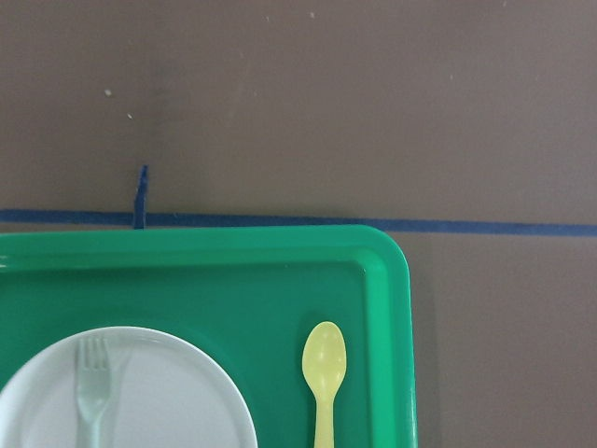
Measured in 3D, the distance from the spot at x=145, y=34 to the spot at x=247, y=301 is 21.7 centimeters.
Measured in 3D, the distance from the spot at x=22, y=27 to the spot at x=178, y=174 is 16.0 centimeters.
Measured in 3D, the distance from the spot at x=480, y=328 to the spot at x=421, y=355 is 5.2 centimeters.
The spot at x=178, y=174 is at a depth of 32.7 centimeters.
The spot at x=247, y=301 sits 32.3 centimeters from the camera.
